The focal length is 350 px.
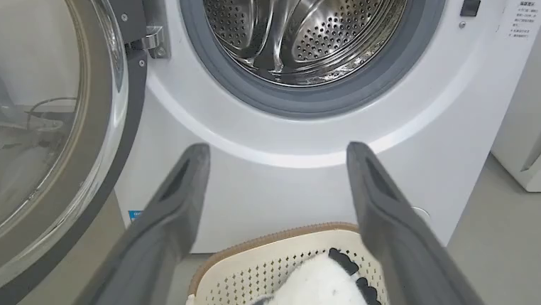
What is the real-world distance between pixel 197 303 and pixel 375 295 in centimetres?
25.1

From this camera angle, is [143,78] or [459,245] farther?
[459,245]

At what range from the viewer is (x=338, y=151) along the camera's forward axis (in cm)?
55.1

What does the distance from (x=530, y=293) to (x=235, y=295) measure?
1.792 feet

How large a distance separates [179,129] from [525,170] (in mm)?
847

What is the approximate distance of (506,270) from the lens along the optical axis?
0.670 meters

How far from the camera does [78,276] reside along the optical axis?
65.0 cm

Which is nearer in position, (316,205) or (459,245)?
(316,205)

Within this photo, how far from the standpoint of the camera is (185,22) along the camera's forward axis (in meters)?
0.438

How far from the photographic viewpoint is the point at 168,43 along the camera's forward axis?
452mm

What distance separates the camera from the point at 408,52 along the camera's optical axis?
465mm

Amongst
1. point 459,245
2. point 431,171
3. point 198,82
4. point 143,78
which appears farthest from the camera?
point 459,245

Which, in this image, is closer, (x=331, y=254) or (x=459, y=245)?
(x=331, y=254)

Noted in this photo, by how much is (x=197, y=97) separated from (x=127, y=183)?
18.5cm

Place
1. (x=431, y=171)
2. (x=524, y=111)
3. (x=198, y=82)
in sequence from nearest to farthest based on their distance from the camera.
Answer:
(x=198, y=82) → (x=431, y=171) → (x=524, y=111)

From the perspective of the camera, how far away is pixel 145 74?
0.427m

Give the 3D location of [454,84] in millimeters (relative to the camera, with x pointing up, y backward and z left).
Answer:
(97, -487, -265)

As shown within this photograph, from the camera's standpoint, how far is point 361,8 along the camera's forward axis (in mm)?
746

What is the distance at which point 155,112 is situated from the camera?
49.0 centimetres

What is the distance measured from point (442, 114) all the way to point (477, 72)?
74 mm

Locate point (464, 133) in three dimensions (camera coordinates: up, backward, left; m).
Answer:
(0.029, -0.521, -0.298)

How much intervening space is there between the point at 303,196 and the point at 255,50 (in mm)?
422

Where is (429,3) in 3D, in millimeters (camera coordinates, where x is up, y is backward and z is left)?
(192, -427, -203)
